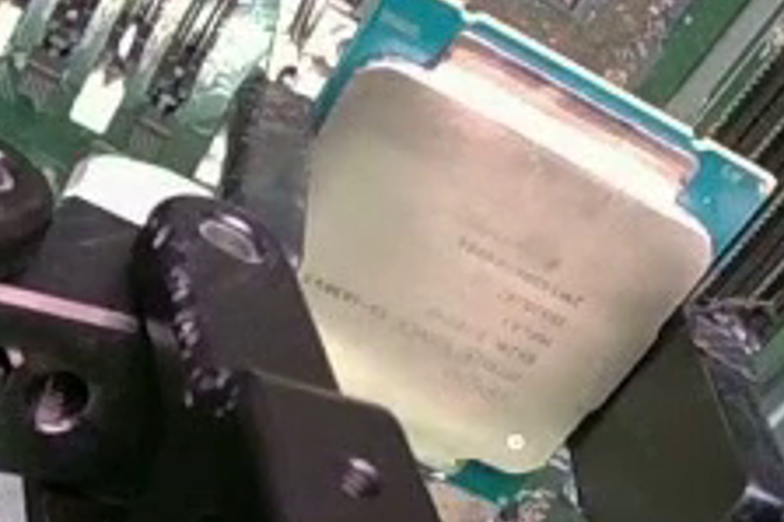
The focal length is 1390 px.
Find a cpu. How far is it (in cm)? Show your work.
Position in the image: (505, 257)
Edge pixels: (309, 149), (649, 344)
Apparent span = sqrt((649 - 309)**2 + (344 - 149)**2) = 392 px
Actual span ~ 4.2 cm
Depth = focal length * actual span / apparent span = 1390 * 4.2 / 392 = 14.9 cm
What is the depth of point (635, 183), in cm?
14.0
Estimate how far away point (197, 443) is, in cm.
9.2
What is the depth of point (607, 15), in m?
0.24
